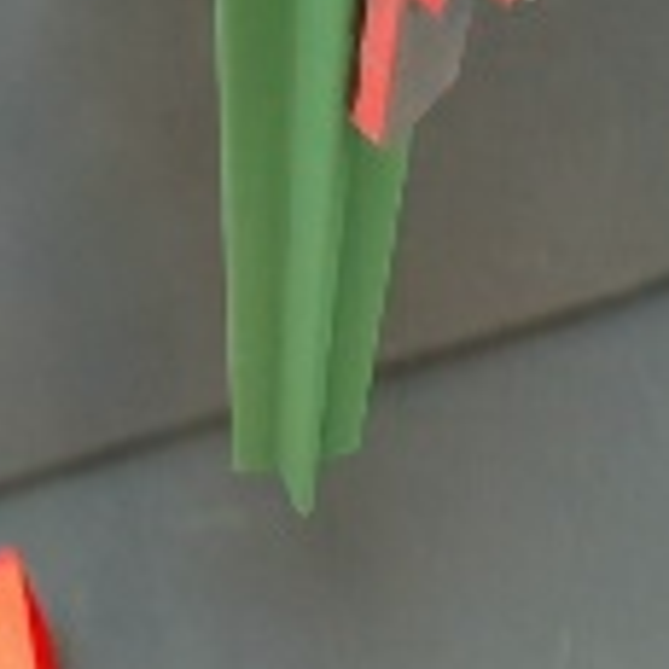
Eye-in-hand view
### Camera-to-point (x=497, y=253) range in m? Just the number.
0.357

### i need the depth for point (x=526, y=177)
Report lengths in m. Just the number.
0.354

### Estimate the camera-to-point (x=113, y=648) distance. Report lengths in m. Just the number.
0.311

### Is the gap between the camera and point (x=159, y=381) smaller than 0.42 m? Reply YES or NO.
YES

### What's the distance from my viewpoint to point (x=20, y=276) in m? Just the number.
0.312

